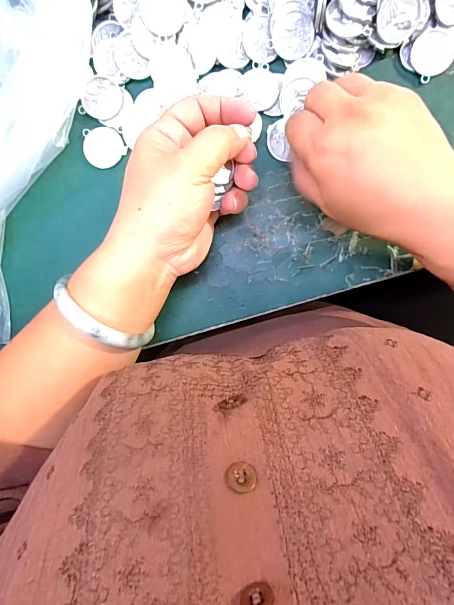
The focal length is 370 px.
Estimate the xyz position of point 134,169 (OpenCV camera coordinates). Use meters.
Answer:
(-0.053, -0.076, 0.211)

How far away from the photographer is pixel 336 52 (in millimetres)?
258

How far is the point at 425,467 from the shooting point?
15.5cm

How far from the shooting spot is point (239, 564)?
0.472 ft

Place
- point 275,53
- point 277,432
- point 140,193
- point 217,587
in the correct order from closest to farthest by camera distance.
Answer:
point 217,587 → point 277,432 → point 140,193 → point 275,53

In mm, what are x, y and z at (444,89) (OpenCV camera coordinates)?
(157, -153, 268)

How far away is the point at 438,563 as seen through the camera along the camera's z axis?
133mm

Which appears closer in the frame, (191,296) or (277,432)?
(277,432)

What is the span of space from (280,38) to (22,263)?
9.82 inches

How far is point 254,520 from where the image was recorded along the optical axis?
0.503ft

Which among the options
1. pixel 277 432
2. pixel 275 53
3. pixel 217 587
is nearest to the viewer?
pixel 217 587

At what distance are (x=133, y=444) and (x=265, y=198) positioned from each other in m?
0.19

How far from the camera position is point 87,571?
139mm

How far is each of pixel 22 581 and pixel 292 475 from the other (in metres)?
0.11

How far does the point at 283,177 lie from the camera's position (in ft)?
0.91

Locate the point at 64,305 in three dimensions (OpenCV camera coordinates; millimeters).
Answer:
(-96, 2, 219)

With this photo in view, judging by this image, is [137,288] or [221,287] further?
[221,287]

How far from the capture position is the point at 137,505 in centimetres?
15.5

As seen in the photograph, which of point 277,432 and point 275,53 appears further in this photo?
point 275,53

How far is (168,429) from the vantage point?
0.18m

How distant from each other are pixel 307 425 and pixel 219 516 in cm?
5.5

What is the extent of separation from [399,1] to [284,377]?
25.4cm

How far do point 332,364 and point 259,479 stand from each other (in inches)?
2.91
